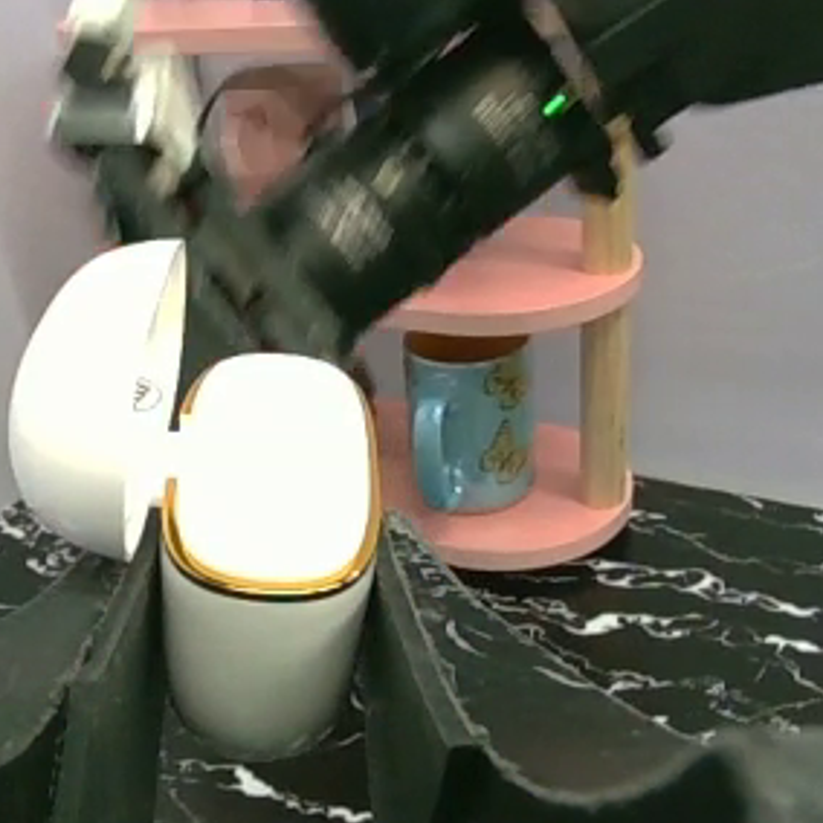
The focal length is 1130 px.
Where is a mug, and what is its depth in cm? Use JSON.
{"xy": [468, 381], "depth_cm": 71.5}
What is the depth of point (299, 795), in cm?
60.2
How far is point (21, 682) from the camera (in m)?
0.087
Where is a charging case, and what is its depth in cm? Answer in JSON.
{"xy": [262, 473], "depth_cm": 12.1}
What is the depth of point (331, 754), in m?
0.625
